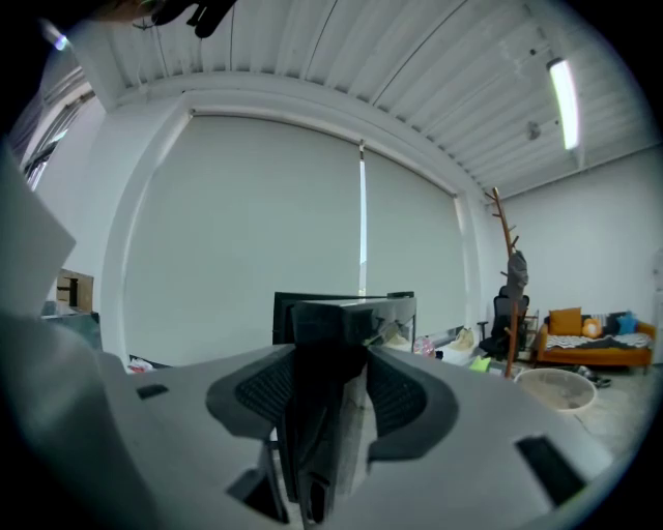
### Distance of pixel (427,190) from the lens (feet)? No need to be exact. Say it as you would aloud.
six feet

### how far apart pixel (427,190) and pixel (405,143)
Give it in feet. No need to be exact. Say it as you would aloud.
two feet

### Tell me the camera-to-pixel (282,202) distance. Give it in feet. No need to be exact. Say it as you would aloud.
three feet

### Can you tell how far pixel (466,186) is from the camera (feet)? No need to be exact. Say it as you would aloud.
six feet

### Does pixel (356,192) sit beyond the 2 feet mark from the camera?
yes

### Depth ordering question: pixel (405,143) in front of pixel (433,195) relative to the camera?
yes

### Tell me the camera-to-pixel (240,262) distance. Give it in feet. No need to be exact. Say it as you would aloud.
three feet

